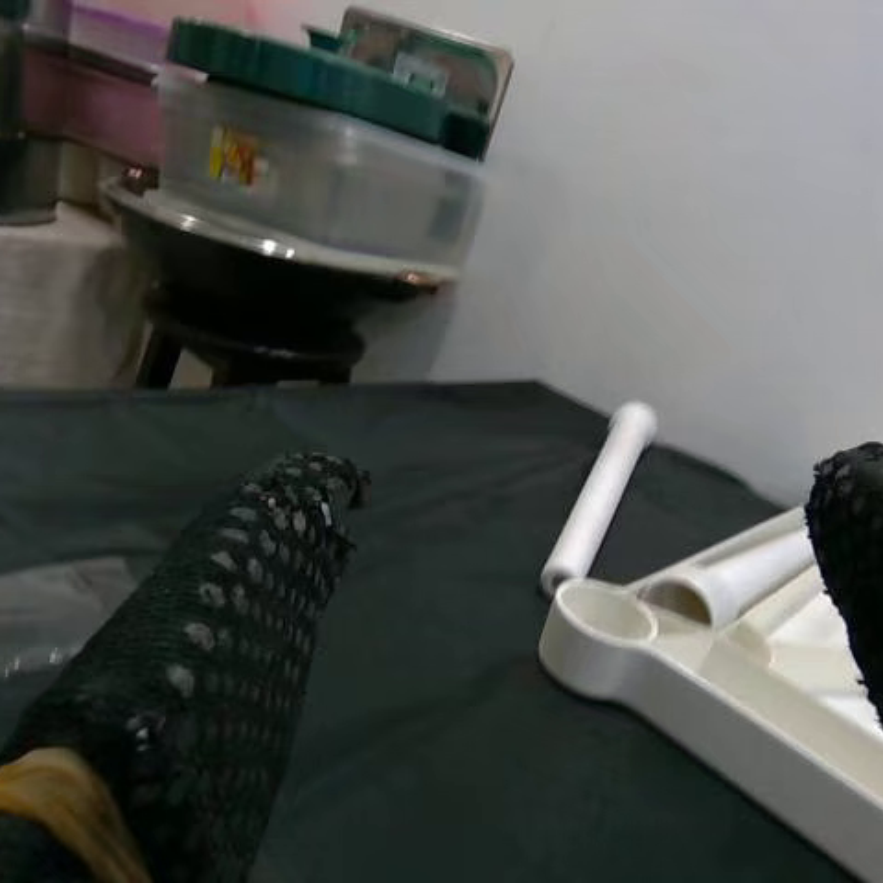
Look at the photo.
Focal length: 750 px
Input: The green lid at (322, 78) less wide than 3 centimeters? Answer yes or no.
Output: no
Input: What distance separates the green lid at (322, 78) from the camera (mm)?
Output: 731 millimeters
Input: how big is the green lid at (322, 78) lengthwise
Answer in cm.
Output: 35.6 centimeters
